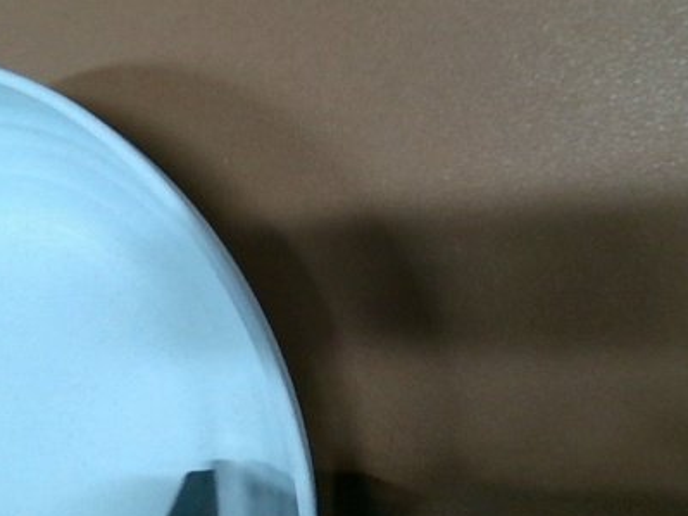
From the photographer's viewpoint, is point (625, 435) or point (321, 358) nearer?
point (625, 435)

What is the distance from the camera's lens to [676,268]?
0.12 meters

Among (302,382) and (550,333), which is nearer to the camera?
(550,333)

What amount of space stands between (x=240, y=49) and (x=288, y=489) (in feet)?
0.33

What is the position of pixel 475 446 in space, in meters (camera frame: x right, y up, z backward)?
(0.028, -0.040, -0.142)

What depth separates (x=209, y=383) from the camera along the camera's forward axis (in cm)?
16.0

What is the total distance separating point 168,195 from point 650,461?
0.355 feet

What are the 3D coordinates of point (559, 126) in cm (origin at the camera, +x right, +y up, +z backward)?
(4.1, 2.5, -12.9)

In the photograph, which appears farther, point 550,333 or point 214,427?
point 214,427

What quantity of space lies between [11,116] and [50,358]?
0.214 feet

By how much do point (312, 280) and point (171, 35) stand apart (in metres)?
0.07

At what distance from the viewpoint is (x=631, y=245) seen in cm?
12.7

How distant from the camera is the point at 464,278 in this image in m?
0.14

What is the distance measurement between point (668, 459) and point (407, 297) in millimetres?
59

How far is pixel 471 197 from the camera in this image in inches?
5.40

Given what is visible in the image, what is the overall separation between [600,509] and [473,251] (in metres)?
0.06

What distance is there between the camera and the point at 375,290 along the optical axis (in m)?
0.15

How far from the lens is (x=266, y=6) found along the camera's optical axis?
0.15 m

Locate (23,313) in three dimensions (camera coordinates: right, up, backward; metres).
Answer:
(-0.090, -0.015, -0.183)

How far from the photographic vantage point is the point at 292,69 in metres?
0.15

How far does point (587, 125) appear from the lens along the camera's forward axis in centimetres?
12.7
